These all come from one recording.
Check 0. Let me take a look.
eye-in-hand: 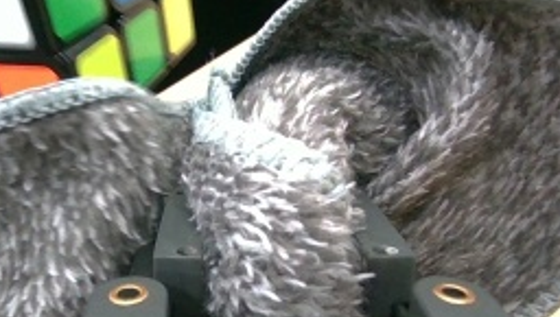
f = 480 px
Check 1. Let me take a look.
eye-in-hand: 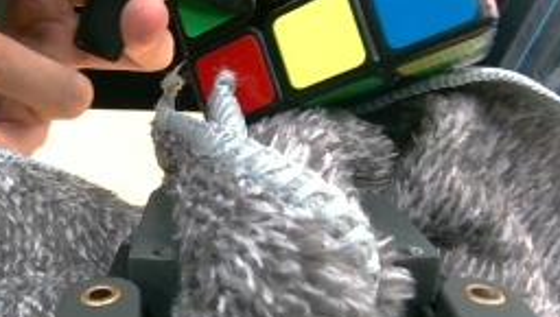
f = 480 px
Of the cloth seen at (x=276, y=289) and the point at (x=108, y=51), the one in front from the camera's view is the cloth seen at (x=276, y=289).
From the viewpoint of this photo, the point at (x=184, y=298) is 71 mm away.
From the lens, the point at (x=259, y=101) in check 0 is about 110 mm away.
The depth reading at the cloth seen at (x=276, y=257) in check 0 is 73 mm.
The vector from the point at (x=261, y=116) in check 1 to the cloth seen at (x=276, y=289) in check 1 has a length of 31 mm.
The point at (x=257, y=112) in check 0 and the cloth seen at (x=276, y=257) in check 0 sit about 44 mm from each other.
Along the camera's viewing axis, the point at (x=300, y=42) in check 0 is 121 mm out.
